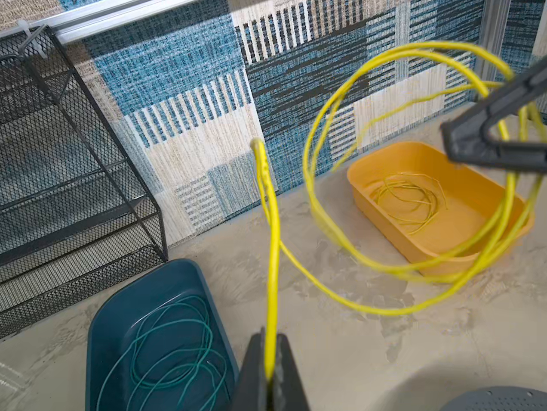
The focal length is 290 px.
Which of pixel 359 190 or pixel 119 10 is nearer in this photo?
pixel 119 10

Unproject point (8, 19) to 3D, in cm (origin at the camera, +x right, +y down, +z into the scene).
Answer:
(-33.0, -21.7, 34.3)

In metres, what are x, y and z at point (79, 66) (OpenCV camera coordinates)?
(-0.277, -0.187, 0.400)

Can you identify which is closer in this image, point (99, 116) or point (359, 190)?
point (99, 116)

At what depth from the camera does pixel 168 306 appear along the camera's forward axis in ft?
1.545

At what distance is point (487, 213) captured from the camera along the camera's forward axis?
0.443m

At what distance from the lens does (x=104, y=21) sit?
34.5 centimetres

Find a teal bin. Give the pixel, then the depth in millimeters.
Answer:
(125, 312), 449 millimeters

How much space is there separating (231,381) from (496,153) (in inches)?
14.52

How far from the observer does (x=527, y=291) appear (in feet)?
1.216

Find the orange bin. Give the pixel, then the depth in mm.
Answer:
(469, 222), 453 mm

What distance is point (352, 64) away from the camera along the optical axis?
0.568 m

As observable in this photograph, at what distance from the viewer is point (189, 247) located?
1.910ft

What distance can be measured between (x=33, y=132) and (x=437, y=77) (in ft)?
2.628

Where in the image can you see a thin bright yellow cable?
(274, 249)

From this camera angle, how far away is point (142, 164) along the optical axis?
19.97 inches

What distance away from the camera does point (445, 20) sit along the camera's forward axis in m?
0.595

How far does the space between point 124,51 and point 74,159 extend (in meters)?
0.181

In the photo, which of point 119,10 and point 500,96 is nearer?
point 500,96

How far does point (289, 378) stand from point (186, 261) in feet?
1.310
